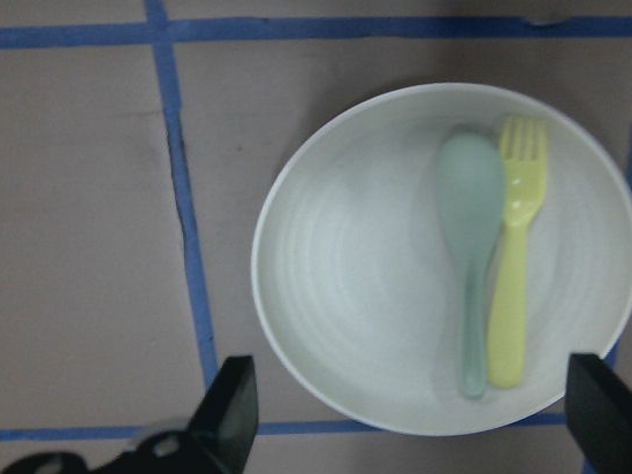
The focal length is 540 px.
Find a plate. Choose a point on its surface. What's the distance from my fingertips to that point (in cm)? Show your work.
Where the fingertips would meet: at (410, 368), depth ≈ 15.9 cm
Plate: at (356, 288), depth ≈ 30.9 cm
Ahead = object depth − fingertip depth = 30.9 − 15.9 = 15.0 cm
Right of the fingertips ≈ -2.0 cm
Down from the fingertips ≈ -1.0 cm
Distance = √(ahead² + right² + down²) = √(15.0² + (-2.0)² + (-1.0)²) = 15.2 cm
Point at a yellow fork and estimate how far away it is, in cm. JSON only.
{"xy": [522, 144], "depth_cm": 26.3}
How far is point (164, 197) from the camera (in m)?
0.28
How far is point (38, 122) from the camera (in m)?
0.27
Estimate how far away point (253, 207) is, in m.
0.29
